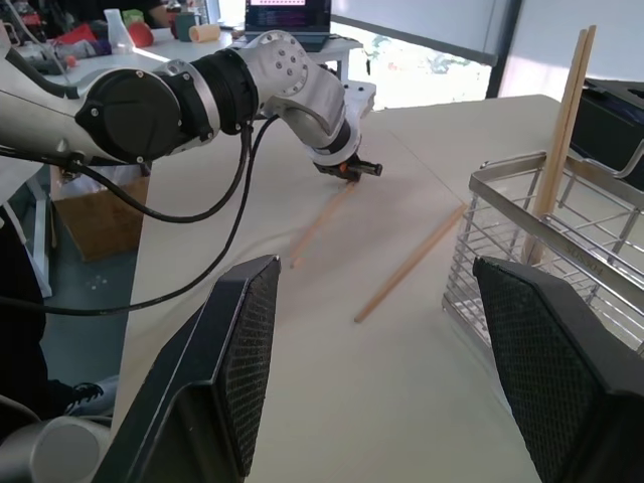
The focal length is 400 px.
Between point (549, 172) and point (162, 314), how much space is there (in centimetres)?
33.7

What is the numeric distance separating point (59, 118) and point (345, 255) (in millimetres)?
279

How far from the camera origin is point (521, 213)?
0.242 metres

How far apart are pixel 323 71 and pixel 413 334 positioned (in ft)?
0.855

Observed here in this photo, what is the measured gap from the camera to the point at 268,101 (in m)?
0.358

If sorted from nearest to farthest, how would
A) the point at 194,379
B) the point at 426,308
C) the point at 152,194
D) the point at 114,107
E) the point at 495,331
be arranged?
the point at 194,379 → the point at 495,331 → the point at 114,107 → the point at 426,308 → the point at 152,194

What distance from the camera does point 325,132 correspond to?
16.33 inches

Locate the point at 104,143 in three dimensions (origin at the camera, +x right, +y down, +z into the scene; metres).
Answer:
(-0.147, -0.067, 0.272)

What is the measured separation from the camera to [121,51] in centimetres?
132.7

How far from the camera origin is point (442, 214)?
0.486 meters

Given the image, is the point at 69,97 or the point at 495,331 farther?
the point at 69,97

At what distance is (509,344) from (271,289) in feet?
0.174

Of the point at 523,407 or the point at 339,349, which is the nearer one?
the point at 523,407

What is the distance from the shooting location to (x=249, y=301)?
0.245ft

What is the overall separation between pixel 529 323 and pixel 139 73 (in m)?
0.284

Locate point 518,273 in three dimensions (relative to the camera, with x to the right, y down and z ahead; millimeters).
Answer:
(43, 7, 83)

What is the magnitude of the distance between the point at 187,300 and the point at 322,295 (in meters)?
0.127

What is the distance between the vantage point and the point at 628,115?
1.761 feet

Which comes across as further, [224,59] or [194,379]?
[224,59]

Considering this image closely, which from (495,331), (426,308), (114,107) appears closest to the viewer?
(495,331)

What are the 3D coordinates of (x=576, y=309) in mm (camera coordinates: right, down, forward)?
(46, 12, 70)

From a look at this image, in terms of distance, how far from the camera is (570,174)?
289 millimetres

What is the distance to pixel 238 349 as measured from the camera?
0.222ft
